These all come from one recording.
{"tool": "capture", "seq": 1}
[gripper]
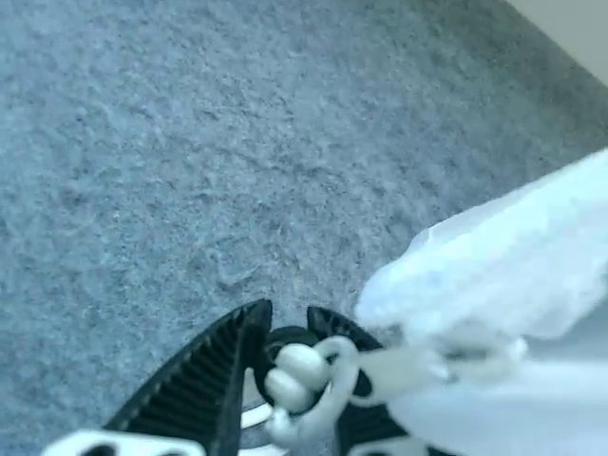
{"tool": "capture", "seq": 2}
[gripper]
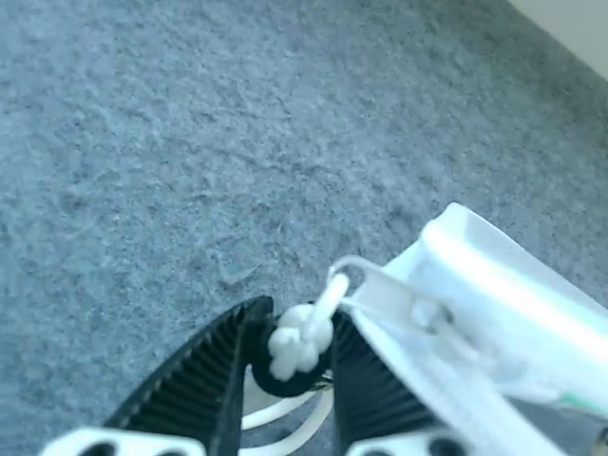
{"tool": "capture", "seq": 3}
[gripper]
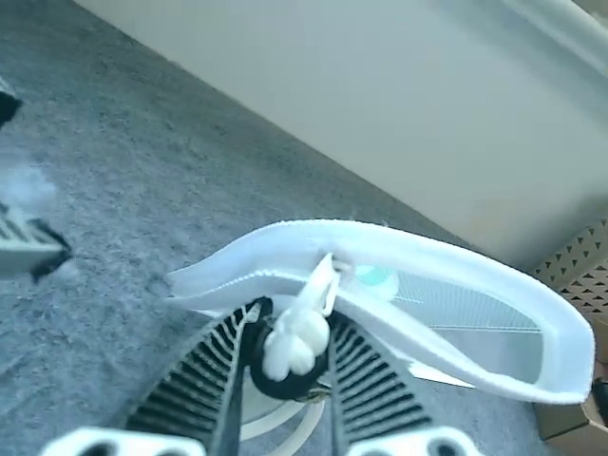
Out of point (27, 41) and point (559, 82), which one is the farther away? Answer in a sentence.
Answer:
Point (559, 82) is further away.
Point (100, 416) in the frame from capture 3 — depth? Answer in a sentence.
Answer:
Its depth is about 23.7 centimetres.
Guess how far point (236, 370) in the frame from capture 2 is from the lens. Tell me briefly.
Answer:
Around 9.8 centimetres.
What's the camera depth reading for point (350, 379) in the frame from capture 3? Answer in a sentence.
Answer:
The camera is 9.5 centimetres from point (350, 379) in the frame from capture 3.
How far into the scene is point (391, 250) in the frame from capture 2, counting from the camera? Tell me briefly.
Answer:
Looks like 24.2 centimetres.
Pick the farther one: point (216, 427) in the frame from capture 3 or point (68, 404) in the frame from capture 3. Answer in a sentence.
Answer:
The farther one is point (68, 404) in the frame from capture 3.
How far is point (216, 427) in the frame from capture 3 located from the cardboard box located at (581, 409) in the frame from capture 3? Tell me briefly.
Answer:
Roughly 51.1 centimetres.
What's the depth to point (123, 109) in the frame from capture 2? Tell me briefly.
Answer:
Estimated at 22.6 centimetres.
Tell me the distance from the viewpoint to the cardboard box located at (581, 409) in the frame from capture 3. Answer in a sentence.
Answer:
That's 46.1 centimetres.
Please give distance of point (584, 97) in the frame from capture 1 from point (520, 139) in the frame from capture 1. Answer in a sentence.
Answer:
That's roughly 11.8 centimetres.
